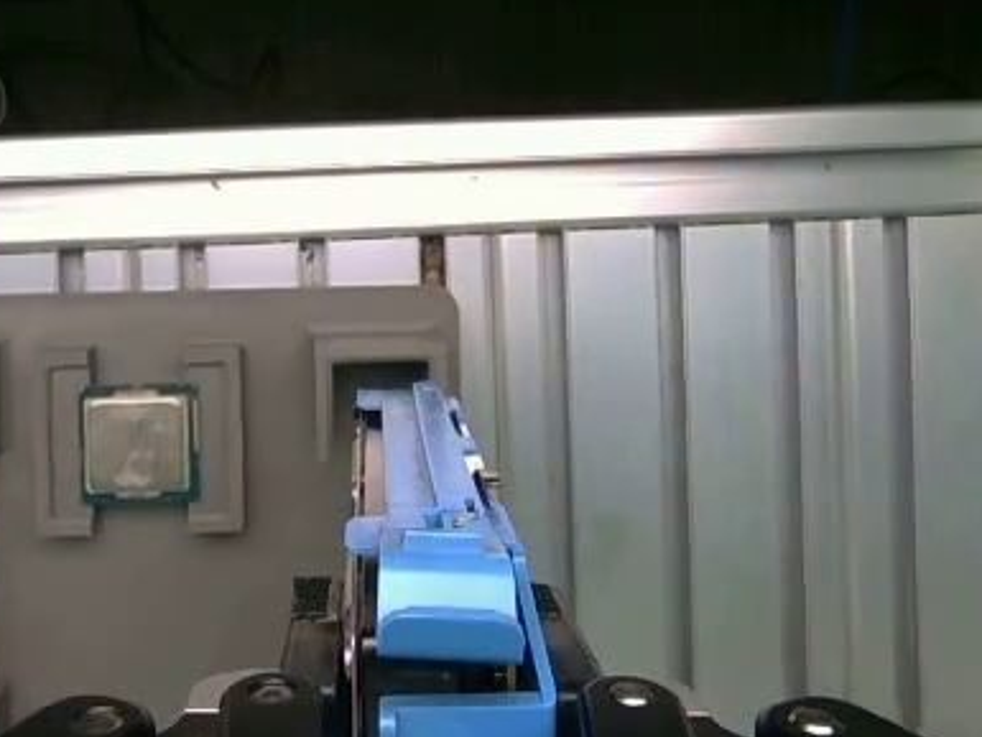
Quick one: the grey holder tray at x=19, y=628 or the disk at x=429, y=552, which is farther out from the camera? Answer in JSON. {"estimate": "grey holder tray"}
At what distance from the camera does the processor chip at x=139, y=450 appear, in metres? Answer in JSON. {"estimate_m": 0.313}
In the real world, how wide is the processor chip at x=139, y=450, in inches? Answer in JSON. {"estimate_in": 1.4}
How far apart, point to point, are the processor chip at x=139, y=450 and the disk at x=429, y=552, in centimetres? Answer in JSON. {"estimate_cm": 19.7}
